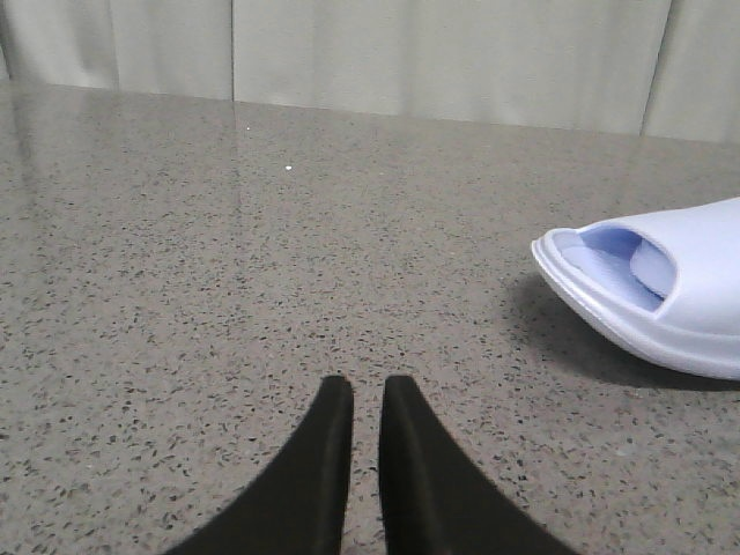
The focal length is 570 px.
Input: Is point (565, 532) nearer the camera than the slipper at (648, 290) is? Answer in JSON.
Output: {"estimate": true}
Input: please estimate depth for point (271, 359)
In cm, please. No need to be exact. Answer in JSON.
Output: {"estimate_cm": 24}
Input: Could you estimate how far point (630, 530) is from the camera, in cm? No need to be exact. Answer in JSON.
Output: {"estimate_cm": 18}
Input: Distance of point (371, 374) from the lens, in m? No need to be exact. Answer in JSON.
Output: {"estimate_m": 0.23}
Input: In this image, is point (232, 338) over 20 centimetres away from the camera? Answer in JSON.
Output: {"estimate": true}
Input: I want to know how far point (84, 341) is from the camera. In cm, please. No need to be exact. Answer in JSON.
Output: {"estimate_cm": 24}
